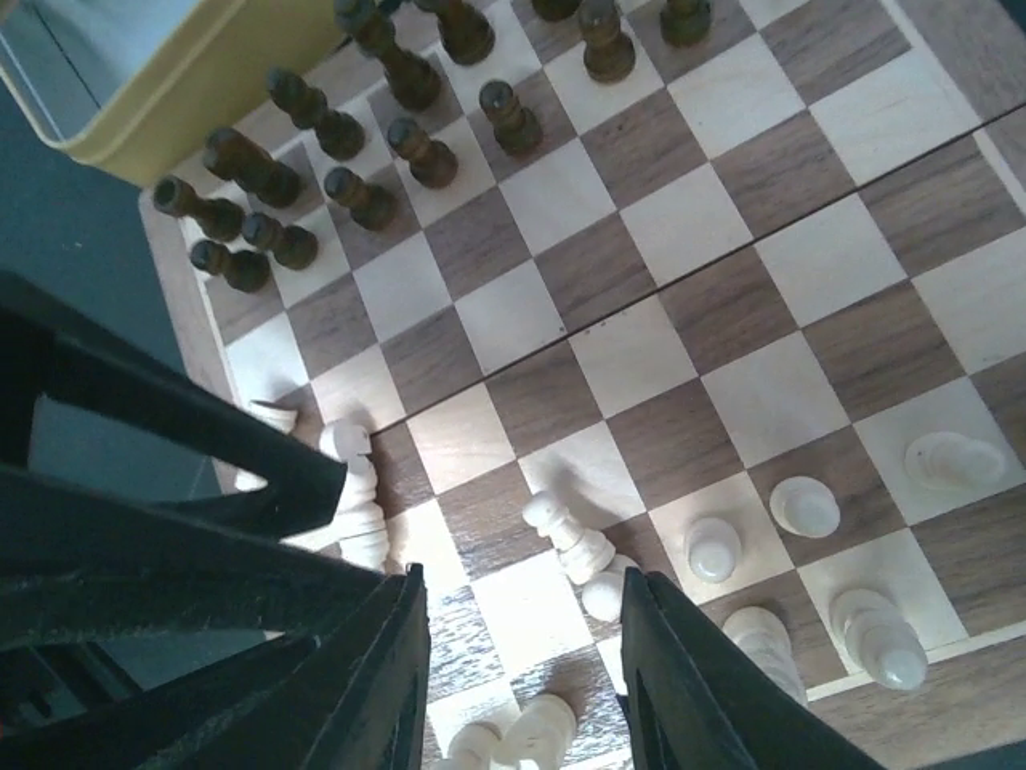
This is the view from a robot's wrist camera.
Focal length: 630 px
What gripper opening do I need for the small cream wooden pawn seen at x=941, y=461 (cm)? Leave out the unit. 1.3
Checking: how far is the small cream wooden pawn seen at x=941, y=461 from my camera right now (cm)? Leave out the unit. 15.0
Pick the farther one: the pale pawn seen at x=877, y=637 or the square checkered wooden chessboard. square checkered wooden chessboard
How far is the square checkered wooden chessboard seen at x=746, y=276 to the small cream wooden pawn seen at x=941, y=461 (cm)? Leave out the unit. 6.9
